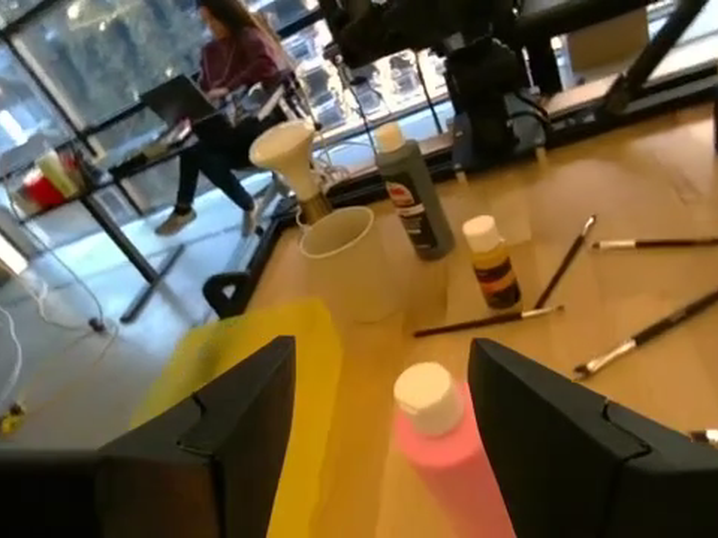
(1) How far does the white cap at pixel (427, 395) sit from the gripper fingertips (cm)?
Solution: About 11.8cm straight-line.
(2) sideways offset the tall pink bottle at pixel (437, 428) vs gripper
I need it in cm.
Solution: 3.6cm to the right, roughly.
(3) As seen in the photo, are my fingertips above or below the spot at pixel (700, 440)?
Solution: The fingertips appear above the spot at pixel (700, 440) in the photo.
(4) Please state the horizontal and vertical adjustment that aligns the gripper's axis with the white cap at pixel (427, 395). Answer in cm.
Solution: It's 3.0cm to the right and 7.1cm down.
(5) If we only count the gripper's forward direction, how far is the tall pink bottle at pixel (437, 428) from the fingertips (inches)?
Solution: 3.5in in the pointing direction.
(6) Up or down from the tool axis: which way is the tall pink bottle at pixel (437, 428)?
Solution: It's down in the gripper's frame.
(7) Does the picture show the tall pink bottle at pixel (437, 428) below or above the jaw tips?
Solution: The tall pink bottle at pixel (437, 428) appears below the jaw tips in the picture.
